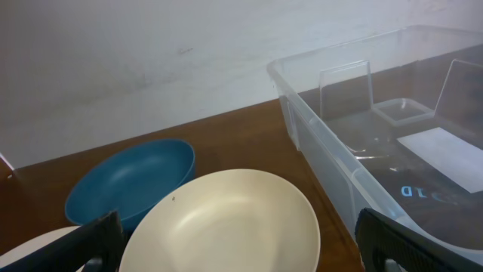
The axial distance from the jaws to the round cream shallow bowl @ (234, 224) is 161 millimetres.
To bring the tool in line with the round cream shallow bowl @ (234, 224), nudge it left.
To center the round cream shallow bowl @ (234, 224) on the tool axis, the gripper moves 10 millimetres left and 166 millimetres down.
